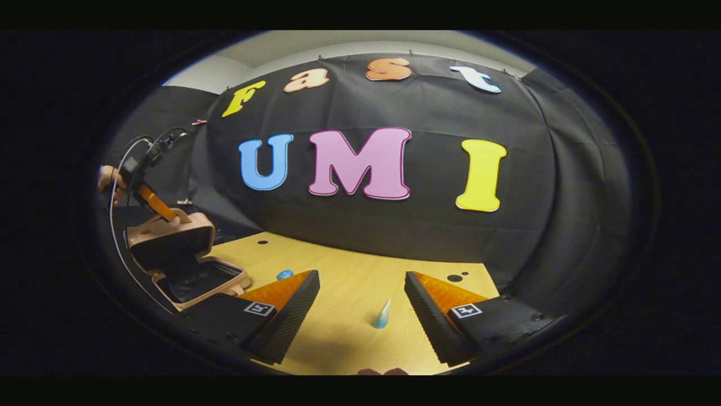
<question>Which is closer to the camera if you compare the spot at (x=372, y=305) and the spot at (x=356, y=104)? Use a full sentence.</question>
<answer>In the depth comparison of the spot at (x=372, y=305) and the spot at (x=356, y=104), the closer one is the spot at (x=372, y=305).</answer>
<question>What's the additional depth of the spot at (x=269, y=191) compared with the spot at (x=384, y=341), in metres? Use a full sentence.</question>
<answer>Seen from the camera, the spot at (x=269, y=191) lies further off than the spot at (x=384, y=341) by about 0.462 metres.</answer>
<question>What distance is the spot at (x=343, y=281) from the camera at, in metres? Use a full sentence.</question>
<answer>In this image, the depth of the spot at (x=343, y=281) is roughly 0.500 metres.</answer>
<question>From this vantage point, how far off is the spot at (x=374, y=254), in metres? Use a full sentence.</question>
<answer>The spot at (x=374, y=254) has a depth from the camera of 0.694 metres.</answer>
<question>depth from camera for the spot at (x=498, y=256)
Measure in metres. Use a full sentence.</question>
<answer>The distance between the lens and the spot at (x=498, y=256) is 0.518 metres.</answer>
